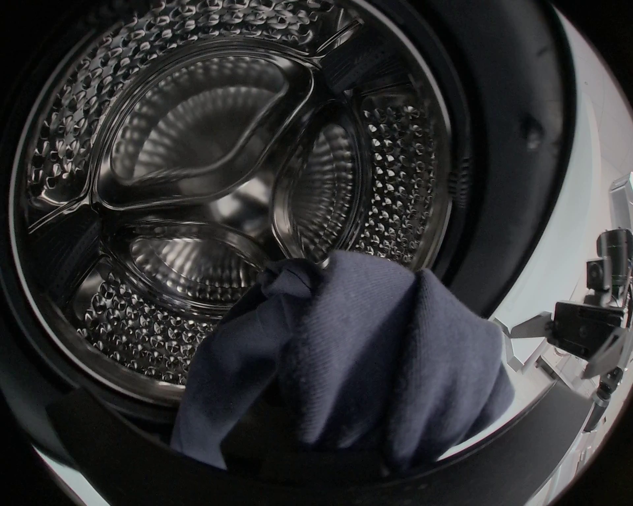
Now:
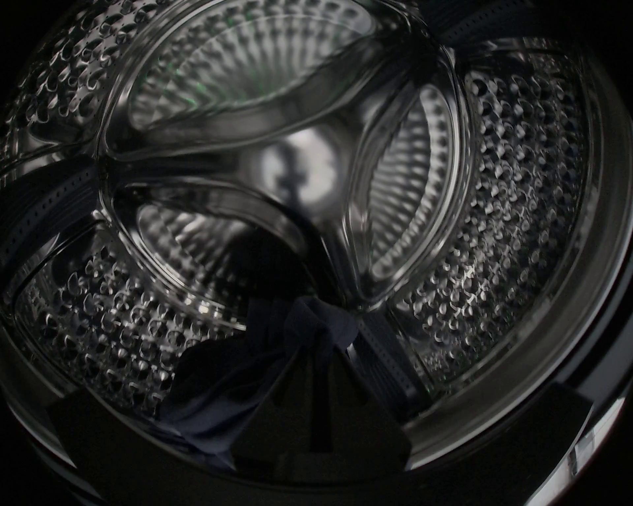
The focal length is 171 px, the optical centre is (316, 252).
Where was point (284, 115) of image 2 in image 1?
[229, 171]
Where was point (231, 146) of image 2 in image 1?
[195, 197]
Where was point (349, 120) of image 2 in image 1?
[266, 171]
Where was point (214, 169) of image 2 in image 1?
[187, 212]
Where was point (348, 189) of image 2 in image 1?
[273, 212]
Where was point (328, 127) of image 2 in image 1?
[253, 178]
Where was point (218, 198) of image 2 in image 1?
[190, 230]
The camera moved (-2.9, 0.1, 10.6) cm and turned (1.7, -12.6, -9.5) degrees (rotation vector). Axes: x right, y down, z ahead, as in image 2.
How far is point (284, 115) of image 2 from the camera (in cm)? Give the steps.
Same point in image 1: (229, 171)
Lens distortion: too large to triangulate
Estimated depth ≈ 11.6 cm
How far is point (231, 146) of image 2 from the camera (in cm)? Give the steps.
Same point in image 1: (195, 197)
Lens distortion: too large to triangulate
Estimated depth ≈ 12.7 cm
